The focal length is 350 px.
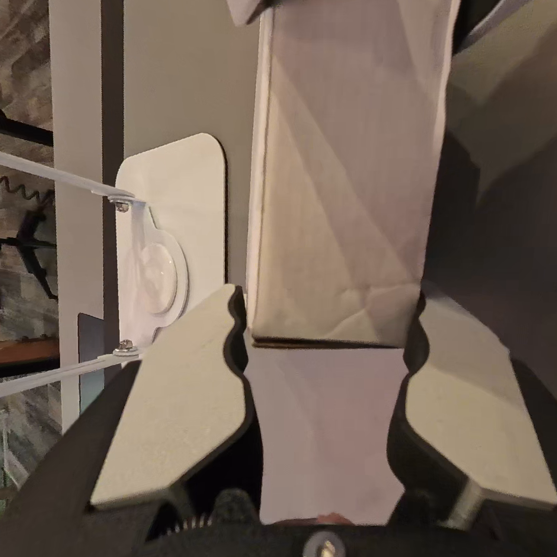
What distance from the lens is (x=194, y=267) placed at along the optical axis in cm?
29.9

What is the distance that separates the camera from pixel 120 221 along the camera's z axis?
1.261ft

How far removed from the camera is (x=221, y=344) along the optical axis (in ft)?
0.312

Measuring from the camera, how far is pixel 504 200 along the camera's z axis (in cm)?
14.7

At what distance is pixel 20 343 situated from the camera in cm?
238.5

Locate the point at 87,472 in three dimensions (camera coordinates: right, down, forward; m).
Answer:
(-0.034, 0.036, 0.065)

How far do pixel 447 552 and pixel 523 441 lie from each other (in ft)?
0.099

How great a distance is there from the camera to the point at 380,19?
0.095m

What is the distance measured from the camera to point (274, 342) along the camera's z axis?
10.8 centimetres

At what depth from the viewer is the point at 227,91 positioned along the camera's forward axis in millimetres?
276

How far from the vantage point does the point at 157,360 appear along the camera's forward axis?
0.092m

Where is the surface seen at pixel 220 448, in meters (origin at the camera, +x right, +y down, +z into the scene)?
(-0.011, 0.033, 0.066)

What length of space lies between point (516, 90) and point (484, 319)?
0.329ft

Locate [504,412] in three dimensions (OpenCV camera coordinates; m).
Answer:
(0.048, 0.029, 0.066)
